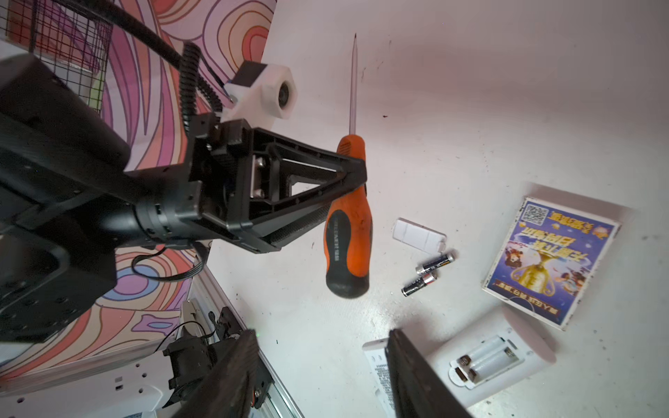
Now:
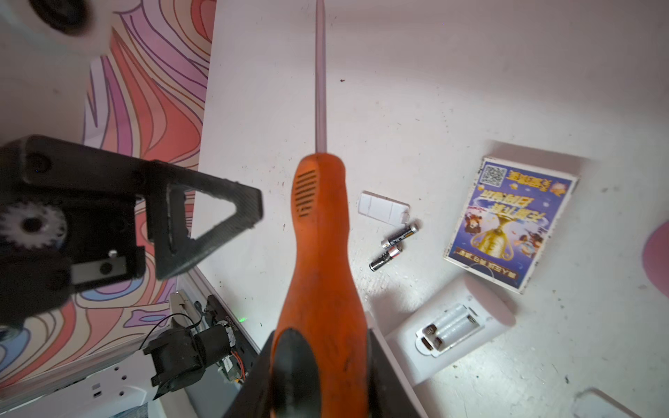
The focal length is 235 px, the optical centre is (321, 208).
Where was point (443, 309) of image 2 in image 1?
[480, 340]
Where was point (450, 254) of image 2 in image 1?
[488, 285]
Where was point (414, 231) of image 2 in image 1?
[451, 260]
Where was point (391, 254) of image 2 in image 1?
[425, 281]
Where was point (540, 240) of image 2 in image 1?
[583, 279]
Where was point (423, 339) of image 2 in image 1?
[457, 369]
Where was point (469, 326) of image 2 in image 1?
[506, 360]
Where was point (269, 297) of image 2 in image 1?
[289, 314]
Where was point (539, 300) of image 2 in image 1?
[580, 339]
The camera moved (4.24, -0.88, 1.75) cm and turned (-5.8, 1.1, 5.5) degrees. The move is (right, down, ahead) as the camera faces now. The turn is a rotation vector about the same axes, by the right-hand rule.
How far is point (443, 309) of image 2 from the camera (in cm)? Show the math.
Same point in image 1: (480, 340)
Lens distortion: small, but non-square pixels can throw off triangulation
Depth by eye ≈ 21.4 cm
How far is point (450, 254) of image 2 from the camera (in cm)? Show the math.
Same point in image 1: (488, 285)
Lens distortion: small
Without the rotation = (488, 285) rotated by (5.8, -1.1, -5.5) degrees = (483, 243)
Parallax in x = 483 − 450 = 33 px
Pixels from centre = 483 − 321 = 162 px
Depth = (focal length × move right − pixels from centre × move ahead) ÷ parallax = (235 × 4.24 − 162 × 1.75) ÷ 33 = (996.4 − 283.5) ÷ 33 = 712.9 ÷ 33 = 21.6 cm
